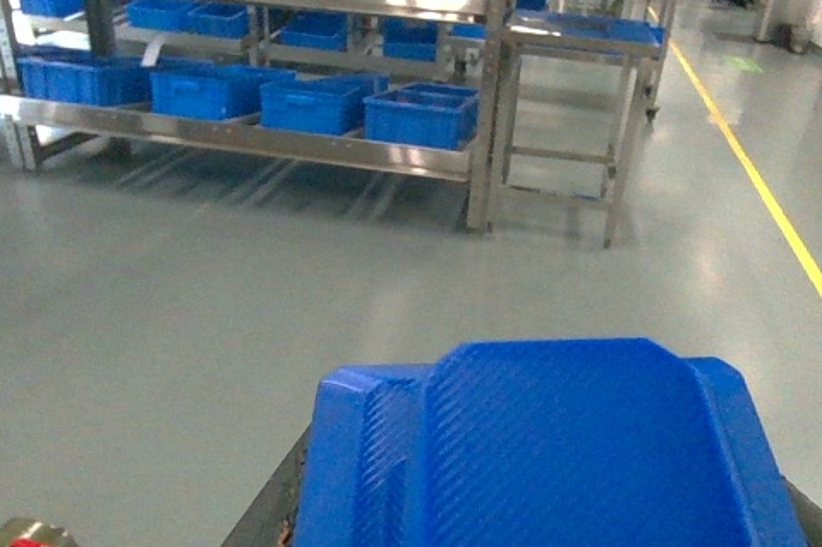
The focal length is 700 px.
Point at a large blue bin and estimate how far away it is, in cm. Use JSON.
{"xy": [524, 504], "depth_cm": 6.4}
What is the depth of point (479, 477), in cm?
6.5
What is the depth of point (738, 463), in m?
0.069
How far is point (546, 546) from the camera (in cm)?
6.2
